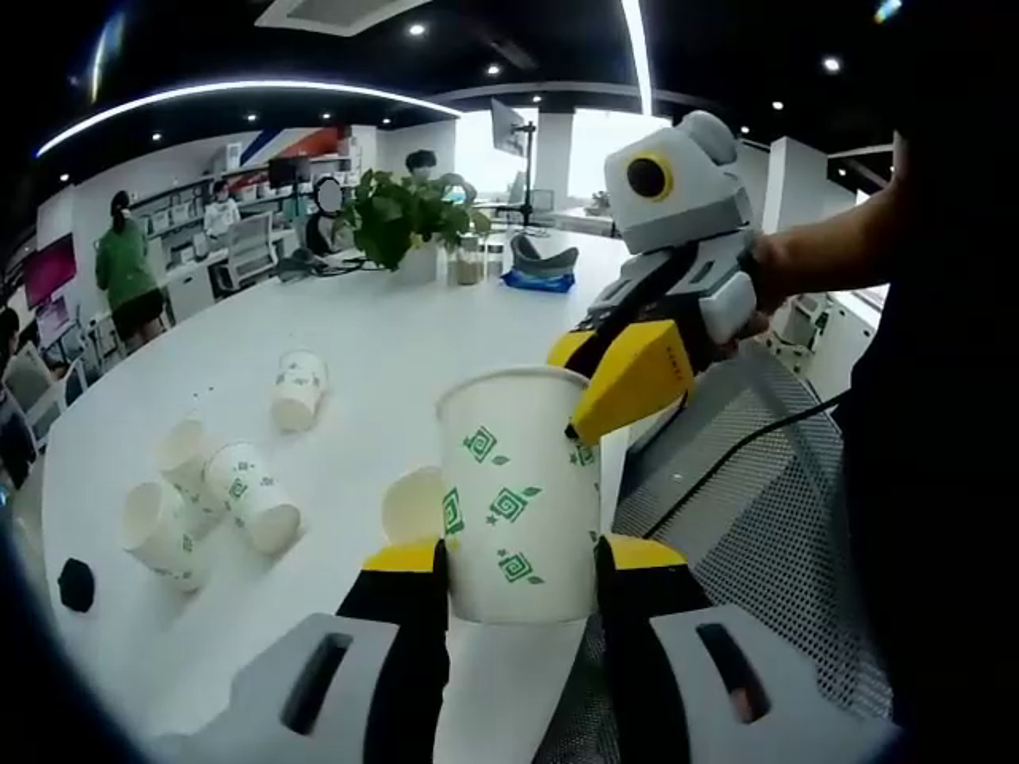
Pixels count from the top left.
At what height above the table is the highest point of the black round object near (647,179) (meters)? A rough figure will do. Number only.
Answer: 0.27
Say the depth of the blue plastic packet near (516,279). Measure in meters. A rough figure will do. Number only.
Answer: 0.79
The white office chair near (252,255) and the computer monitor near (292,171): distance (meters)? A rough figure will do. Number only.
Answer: 1.51
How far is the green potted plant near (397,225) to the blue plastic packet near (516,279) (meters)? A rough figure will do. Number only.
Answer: 0.32
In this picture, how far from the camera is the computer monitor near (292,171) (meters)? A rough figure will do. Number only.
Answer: 2.63
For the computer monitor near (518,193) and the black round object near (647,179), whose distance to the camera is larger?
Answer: computer monitor
